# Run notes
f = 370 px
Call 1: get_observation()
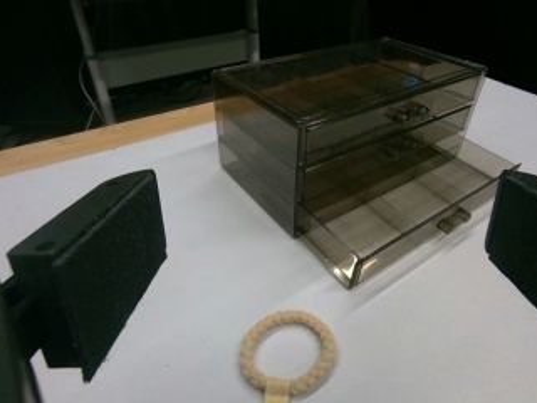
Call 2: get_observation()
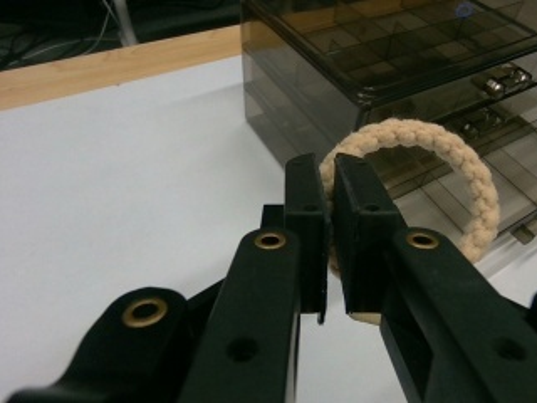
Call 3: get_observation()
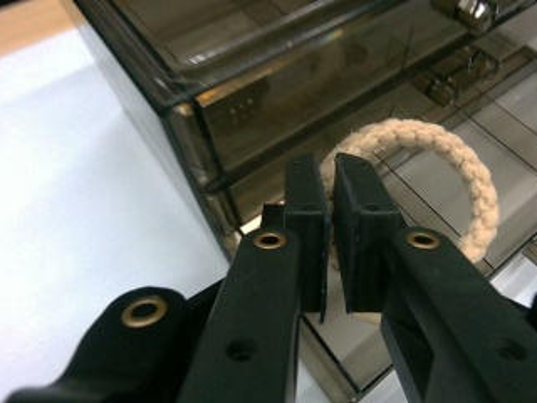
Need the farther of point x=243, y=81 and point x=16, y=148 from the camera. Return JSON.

{"value": "point x=16, y=148"}

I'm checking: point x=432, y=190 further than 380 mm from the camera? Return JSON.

{"value": false}

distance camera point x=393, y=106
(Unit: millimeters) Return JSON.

{"value_mm": 137}

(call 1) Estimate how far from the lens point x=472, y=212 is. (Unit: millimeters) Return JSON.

{"value_mm": 331}

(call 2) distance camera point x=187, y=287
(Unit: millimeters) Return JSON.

{"value_mm": 225}

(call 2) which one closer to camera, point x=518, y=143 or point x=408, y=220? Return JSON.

{"value": "point x=408, y=220"}

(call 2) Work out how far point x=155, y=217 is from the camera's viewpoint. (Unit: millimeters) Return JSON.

{"value_mm": 257}

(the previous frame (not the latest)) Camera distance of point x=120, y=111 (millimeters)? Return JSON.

{"value_mm": 329}

